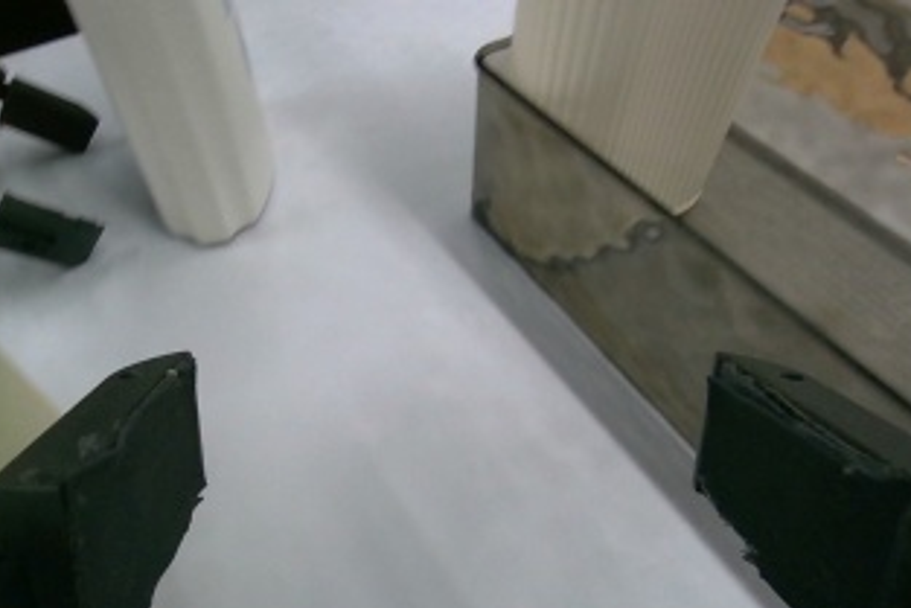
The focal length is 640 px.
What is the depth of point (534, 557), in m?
0.200
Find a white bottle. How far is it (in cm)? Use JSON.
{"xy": [167, 48], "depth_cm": 21.3}
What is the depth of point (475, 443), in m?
0.223
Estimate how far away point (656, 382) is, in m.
0.217
